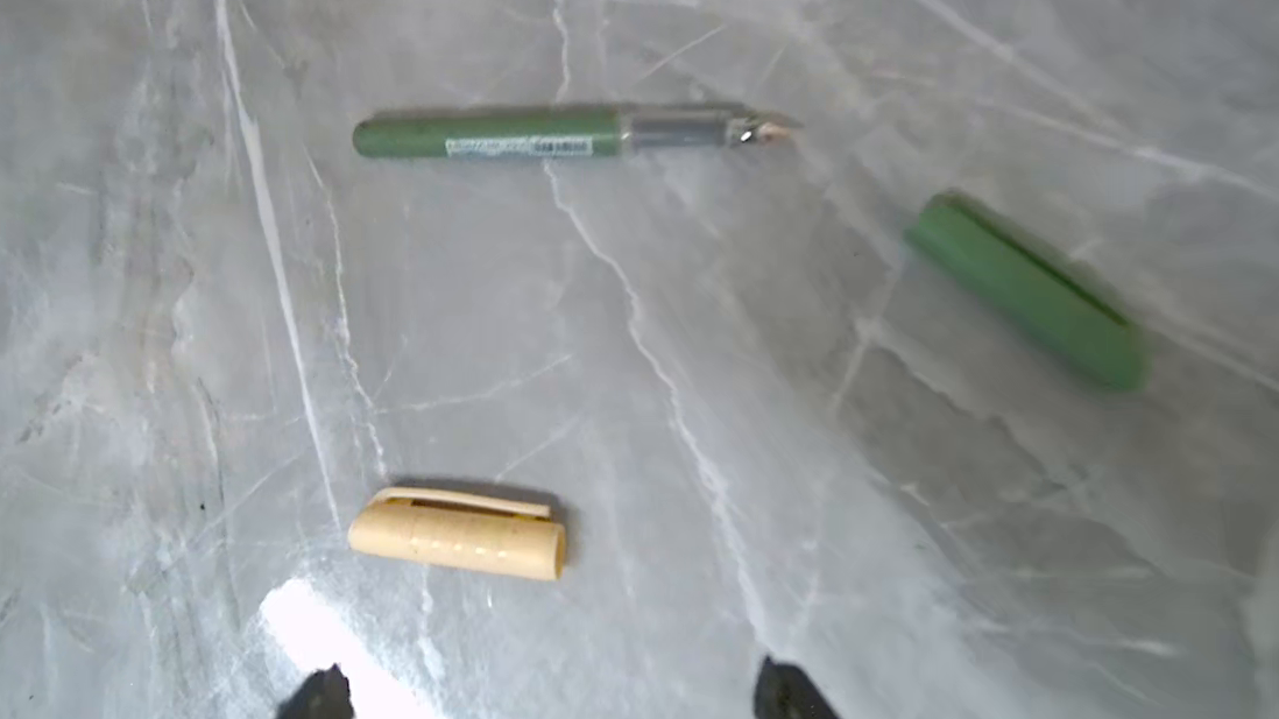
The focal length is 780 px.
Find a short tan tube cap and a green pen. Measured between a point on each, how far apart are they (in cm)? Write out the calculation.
Short tan tube cap: at (418, 523), depth ≈ 20.9 cm
Green pen: at (573, 131), depth ≈ 21.7 cm
Gap across the image ≈ 10.7 cm
Depth gap = 21.7 - 20.9 = 0.8 cm
Total distance = √(gap across the image² + depth gap²) = √(10.7² + 0.8²) = 10.7 cm
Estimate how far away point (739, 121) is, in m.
0.211
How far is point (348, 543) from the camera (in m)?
0.223
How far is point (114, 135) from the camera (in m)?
0.264
